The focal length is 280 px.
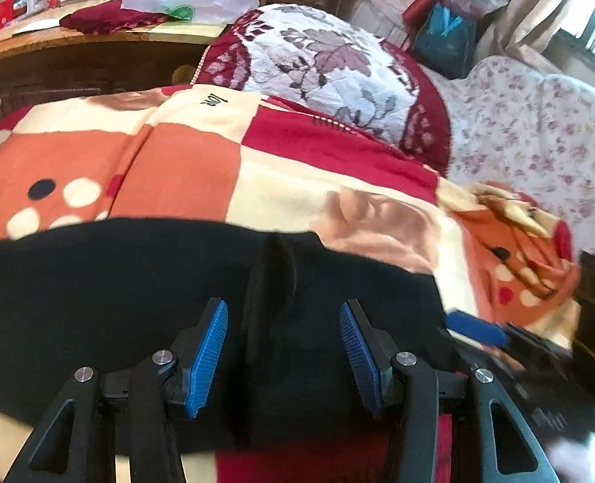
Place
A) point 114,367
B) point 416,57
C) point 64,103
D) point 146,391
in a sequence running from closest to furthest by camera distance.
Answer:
point 146,391 < point 114,367 < point 64,103 < point 416,57

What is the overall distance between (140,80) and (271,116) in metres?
0.492

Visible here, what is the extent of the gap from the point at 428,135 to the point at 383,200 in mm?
287

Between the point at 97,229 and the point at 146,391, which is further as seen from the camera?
the point at 97,229

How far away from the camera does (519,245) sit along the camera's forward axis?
13.29 inches

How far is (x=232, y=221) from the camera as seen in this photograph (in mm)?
216

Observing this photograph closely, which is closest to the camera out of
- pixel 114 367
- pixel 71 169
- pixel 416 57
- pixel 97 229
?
pixel 114 367

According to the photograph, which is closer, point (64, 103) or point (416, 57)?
point (64, 103)

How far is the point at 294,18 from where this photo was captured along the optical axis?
0.442m

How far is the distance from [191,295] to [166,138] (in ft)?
0.538

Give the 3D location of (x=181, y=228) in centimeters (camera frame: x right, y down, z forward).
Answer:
(-7.6, -0.8, 17.0)

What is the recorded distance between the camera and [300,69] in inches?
15.43

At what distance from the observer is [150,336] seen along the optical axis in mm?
132

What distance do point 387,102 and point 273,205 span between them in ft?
1.147

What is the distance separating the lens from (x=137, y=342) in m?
0.127

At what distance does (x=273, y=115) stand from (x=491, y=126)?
560mm

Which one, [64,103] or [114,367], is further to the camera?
[64,103]

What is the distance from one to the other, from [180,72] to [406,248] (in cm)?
63.3

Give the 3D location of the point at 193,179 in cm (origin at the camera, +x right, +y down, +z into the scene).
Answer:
(-8.6, -5.2, 21.4)

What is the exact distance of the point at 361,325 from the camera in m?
0.101

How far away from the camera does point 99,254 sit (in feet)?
0.461

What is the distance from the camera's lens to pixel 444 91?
0.593 m

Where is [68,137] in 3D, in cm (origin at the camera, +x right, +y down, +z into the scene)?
(-24.7, -11.5, 20.6)
